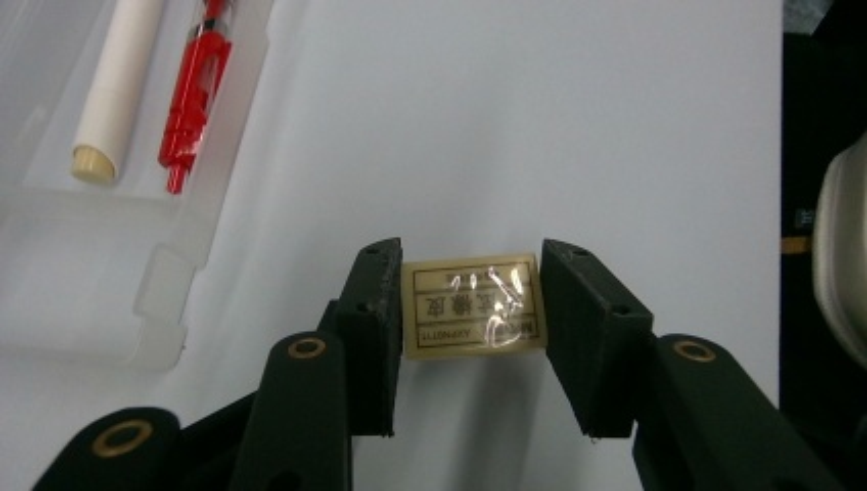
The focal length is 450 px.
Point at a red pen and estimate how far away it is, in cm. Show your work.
Location: (205, 52)
Opposite edges: (174, 89), (213, 100)
Apparent span = √((213 − 174)² + (100 − 89)²) = 41 px
Physical span ≈ 1.2 cm
Distance from the camera = focal length × physical span / apparent span = 450 × 1.2 / 41 = 13.2 cm
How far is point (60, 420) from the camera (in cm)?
12.0
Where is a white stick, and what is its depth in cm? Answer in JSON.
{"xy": [121, 68], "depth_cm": 14.3}
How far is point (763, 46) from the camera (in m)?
0.155
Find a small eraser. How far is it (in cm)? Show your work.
Location: (473, 305)
Opposite edges: (470, 258), (476, 353)
Apparent span = √((476 − 470)² + (353 − 258)²) = 95 px
Physical span ≈ 2.0 cm
Distance from the camera = focal length × physical span / apparent span = 450 × 2.0 / 95 = 9.5 cm
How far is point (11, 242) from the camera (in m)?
0.138
